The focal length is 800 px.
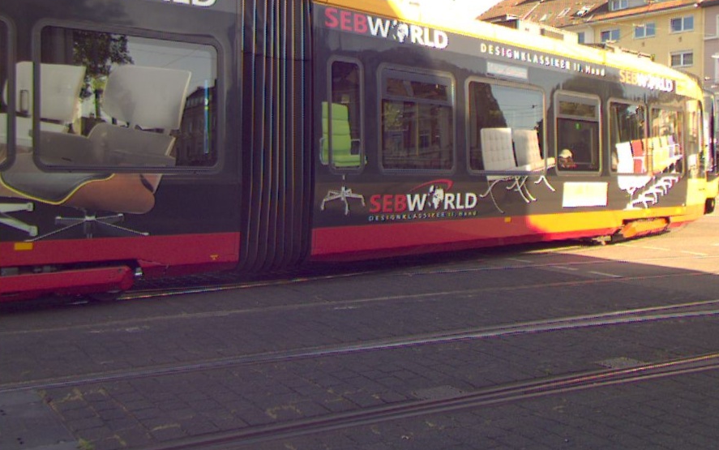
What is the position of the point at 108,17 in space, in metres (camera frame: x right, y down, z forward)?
(-2.27, -1.79, 6.95)

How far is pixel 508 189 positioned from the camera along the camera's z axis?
11.7 m

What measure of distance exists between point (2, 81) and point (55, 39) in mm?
585

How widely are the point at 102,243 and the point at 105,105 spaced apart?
3.98 feet

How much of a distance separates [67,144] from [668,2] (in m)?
66.9

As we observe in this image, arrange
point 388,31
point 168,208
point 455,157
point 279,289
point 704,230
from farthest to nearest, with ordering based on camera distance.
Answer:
point 704,230 → point 455,157 → point 388,31 → point 279,289 → point 168,208

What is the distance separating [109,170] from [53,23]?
4.42 ft

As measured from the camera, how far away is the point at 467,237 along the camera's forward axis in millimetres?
11153

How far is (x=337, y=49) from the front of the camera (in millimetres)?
8645

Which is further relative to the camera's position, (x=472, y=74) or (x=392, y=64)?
(x=472, y=74)

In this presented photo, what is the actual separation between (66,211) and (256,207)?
1977 millimetres

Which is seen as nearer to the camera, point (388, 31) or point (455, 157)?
point (388, 31)

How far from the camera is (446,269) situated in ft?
32.4

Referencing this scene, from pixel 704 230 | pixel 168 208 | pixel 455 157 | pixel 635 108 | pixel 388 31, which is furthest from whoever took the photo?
pixel 704 230

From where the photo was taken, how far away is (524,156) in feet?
39.1

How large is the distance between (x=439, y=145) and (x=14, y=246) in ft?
21.3

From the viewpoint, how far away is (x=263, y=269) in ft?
31.4

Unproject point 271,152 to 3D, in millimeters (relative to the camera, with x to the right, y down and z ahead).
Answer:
(-931, -730, 8329)

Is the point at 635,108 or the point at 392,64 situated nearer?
the point at 392,64

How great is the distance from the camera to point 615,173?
14.2 metres

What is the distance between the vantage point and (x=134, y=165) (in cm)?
717

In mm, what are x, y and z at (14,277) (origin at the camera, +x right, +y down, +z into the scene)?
(-2889, 430, 6565)

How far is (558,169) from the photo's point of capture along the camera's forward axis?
12734 millimetres
